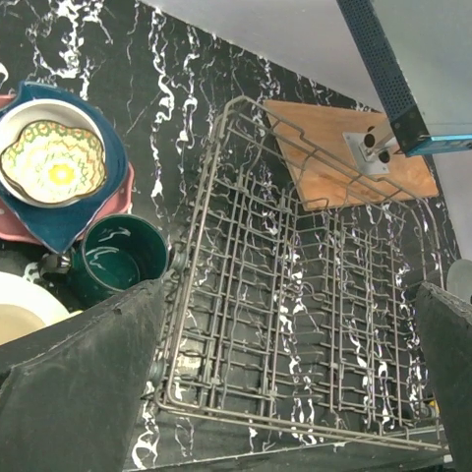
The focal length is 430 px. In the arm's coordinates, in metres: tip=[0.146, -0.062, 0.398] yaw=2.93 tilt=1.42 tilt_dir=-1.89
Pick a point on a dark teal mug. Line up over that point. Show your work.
Dark teal mug: pixel (118, 258)
Where the gripper would land: (62, 410)
Gap right in the image ~ 0.017 m
Gap up in the image ~ 0.170 m
Image right, in the arm's axes = (cos(yaw), sin(yaw)) = (cos(2.93), sin(2.93)) = (-0.978, 0.210)
Image up, in the arm's axes = (-sin(yaw), cos(yaw)) = (-0.210, -0.978)
Move = gap right * image right + gap up * image up = 0.017 * (-0.978, 0.210) + 0.170 * (-0.210, -0.978) = (-0.052, -0.163) m
Target = tip + move = (0.146, -0.062) + (-0.052, -0.163) = (0.094, -0.225) m
Length of the move = sqrt((-0.052)**2 + (-0.163)**2) = 0.171 m
Lined up before the move (within 0.02 m)? 0.171 >= 0.02, so no
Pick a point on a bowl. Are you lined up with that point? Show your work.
Bowl: pixel (36, 162)
Where the gripper would land: (62, 410)
Gap right in the image ~ -0.095 m
Gap up in the image ~ 0.236 m
Image right, in the arm's axes = (cos(yaw), sin(yaw)) = (cos(2.93), sin(2.93)) = (-0.978, 0.210)
Image up, in the arm's axes = (-sin(yaw), cos(yaw)) = (-0.210, -0.978)
Move = gap right * image right + gap up * image up = -0.095 * (-0.978, 0.210) + 0.236 * (-0.210, -0.978) = (0.043, -0.251) m
Target = tip + move = (0.146, -0.062) + (0.043, -0.251) = (0.189, -0.313) m
Length of the move = sqrt(0.043**2 + (-0.251)**2) = 0.255 m
Lined up (within 0.02 m)? 0.255 >= 0.02, so no
